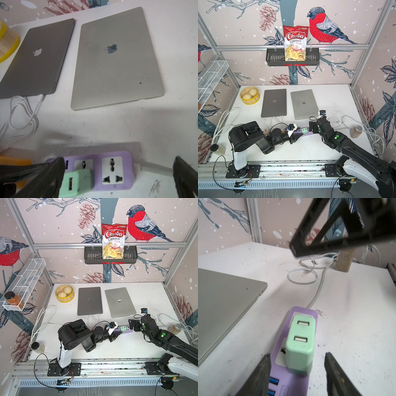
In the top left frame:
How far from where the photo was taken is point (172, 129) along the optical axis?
191 mm

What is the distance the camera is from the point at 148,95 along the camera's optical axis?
22.2cm

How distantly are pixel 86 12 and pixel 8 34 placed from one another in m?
0.308

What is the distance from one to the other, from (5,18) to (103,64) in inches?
25.60

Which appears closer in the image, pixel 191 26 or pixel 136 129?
pixel 136 129

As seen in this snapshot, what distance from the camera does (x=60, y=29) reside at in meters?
0.448

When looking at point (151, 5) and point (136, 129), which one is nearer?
point (136, 129)

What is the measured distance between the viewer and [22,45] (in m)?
0.485

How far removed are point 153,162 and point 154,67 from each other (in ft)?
0.592

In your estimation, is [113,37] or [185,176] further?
[113,37]

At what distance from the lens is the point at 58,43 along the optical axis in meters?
0.410

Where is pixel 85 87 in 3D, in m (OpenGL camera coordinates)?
(-0.031, 0.027, -0.291)

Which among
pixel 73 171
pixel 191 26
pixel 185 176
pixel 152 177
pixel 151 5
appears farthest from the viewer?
pixel 151 5

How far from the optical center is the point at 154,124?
20.6cm

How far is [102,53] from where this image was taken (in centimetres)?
31.7

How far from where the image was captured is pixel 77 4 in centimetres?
50.7

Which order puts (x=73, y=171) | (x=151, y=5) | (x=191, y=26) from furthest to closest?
(x=151, y=5)
(x=191, y=26)
(x=73, y=171)

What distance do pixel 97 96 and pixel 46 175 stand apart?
0.196 m

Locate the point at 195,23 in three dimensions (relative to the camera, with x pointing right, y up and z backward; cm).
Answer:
(25.7, 18.9, -26.4)

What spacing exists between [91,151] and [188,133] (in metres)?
0.184

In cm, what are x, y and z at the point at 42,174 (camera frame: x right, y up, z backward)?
(-3.6, -4.6, -8.1)

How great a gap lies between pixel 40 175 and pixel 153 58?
0.275 metres

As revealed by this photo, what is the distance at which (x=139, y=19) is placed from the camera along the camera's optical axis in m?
0.323
